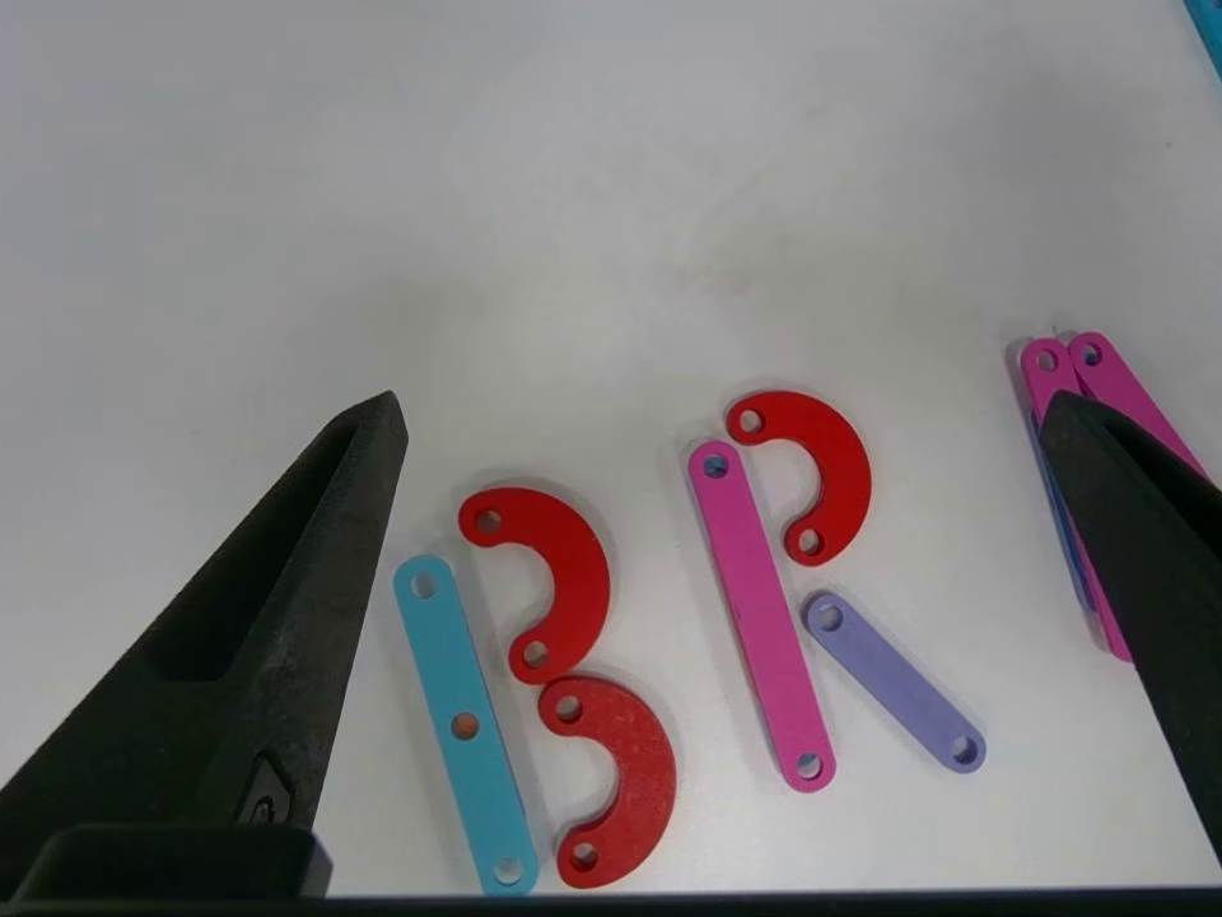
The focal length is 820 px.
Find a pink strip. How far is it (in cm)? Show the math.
Position in the image: (766, 632)
Edges: (708, 442), (815, 790)
Apparent size = √((815 - 708)² + (790 - 442)²) = 364 px
True size ≈ 13.2 cm
Distance = focal length × true size / apparent size = 820 × 13.2 / 364 = 29.7 cm
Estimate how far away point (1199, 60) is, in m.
0.368
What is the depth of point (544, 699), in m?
0.289
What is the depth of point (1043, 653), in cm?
32.0
